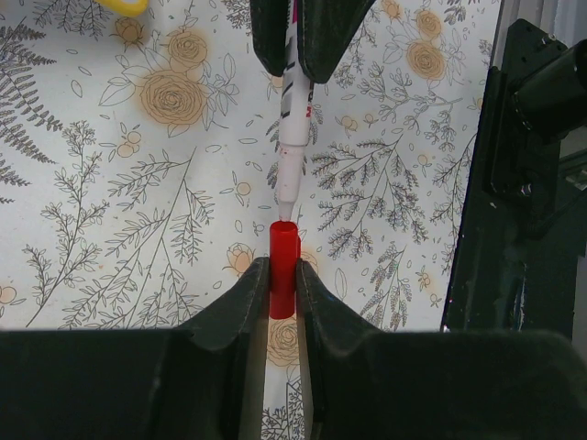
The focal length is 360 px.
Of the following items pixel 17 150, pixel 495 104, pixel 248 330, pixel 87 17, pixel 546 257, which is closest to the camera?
pixel 248 330

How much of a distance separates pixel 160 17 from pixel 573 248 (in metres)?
0.387

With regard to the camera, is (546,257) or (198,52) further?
(546,257)

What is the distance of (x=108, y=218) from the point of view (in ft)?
0.694

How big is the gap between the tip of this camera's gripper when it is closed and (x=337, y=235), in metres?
0.110

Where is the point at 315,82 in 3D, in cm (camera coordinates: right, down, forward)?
(0.9, -4.2, 10.7)

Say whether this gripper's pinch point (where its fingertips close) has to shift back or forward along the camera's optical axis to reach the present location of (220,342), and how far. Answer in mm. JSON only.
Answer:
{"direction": "back", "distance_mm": 83}

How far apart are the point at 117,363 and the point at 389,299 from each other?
0.789ft

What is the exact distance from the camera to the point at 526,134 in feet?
1.047

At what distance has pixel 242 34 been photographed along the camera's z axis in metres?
0.267

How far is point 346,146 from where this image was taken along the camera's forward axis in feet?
0.887

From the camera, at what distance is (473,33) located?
0.341m

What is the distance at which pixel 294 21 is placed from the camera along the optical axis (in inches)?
3.99

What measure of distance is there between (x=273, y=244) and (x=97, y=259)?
12.5 centimetres

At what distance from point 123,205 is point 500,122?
1.032ft

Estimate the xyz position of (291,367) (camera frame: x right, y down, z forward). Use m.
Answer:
(0.003, 0.089, 0.223)

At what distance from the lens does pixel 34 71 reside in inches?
8.59

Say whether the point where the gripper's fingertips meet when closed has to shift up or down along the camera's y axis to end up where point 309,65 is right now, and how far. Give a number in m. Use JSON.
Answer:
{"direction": "up", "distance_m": 0.062}

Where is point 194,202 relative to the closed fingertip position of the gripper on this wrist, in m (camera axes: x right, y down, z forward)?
(-0.057, -0.031, 0.079)

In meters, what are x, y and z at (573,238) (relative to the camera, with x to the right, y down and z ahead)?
(0.256, 0.014, 0.317)

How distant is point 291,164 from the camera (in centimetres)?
12.3

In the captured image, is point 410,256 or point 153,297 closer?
point 153,297

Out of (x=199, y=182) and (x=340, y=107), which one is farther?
(x=340, y=107)

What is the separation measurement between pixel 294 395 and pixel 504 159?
259 millimetres

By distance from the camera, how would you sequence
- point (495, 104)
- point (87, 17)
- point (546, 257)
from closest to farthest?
point (87, 17)
point (546, 257)
point (495, 104)

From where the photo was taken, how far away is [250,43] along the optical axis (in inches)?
10.52

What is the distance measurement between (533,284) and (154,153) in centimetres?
30.9
